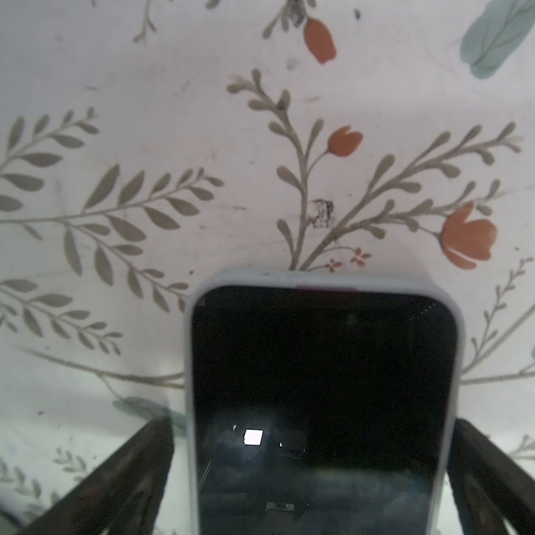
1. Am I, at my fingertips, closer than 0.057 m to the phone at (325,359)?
Yes.
